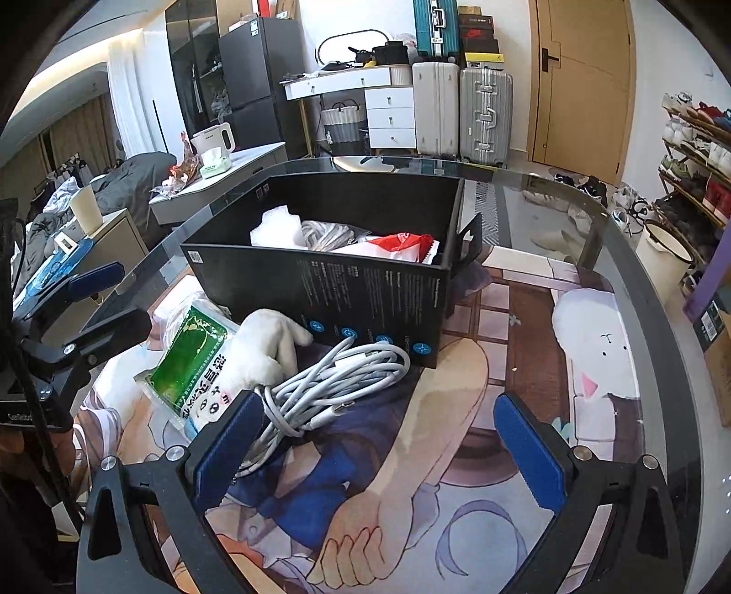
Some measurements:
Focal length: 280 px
> camera distance: the white plush toy @ column 270, row 352 less than the pale coil @ column 327, row 236? Answer yes or no.
Yes
> Okay, the spot at column 251, row 442 versus the spot at column 580, row 250: which one's closer to the camera?
spot at column 251, row 442
> How far from the camera would you say the red-and-white packet @ column 398, row 245 is? Answer in cm. Number only.
15.1
> Depth-wise, how much farther is the spot at column 156, row 319 than the spot at column 220, row 228? Answer in cm. Number only.
2.8
> Depth reading at the spot at column 502, row 490? Answer in cm. Number only.
11.1
> Out of the spot at column 293, row 136 and the spot at column 268, row 489, which is closer in?
spot at column 268, row 489
> Checking: how far is the red-and-white packet @ column 398, row 245 from the pale coil @ column 327, row 236? Answer in cm. Number only.
9.4
> Can you estimate how far the spot at column 580, row 250 is from the spot at column 251, row 442? Answer in cm. Number only.
35.8
